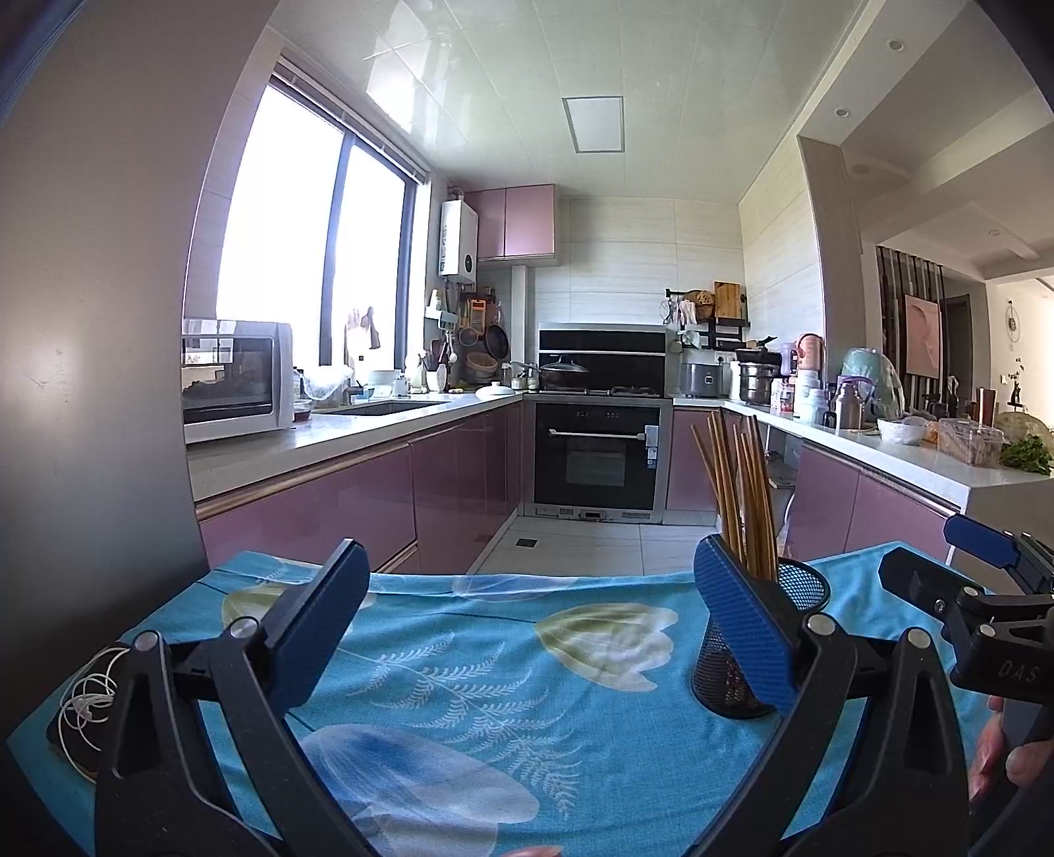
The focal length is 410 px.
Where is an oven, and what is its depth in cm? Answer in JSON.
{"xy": [598, 453], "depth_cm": 234.9}
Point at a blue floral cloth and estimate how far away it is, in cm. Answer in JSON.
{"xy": [481, 715], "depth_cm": 22.0}
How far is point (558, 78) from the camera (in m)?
1.291
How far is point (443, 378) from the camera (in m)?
2.309
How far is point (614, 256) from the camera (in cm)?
267.6
